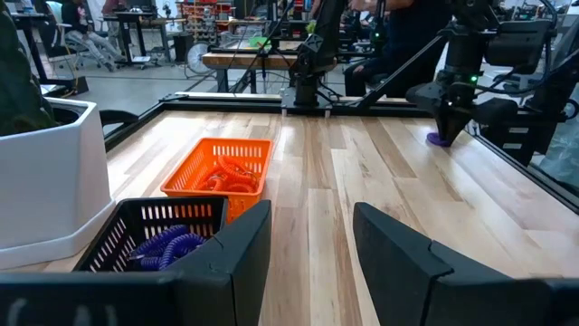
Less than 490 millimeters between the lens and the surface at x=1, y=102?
yep
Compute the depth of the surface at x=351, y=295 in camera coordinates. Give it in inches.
10.6 inches
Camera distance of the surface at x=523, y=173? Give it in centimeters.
48.1 centimeters
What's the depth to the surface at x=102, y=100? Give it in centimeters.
271.4 centimeters
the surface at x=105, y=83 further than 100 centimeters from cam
yep
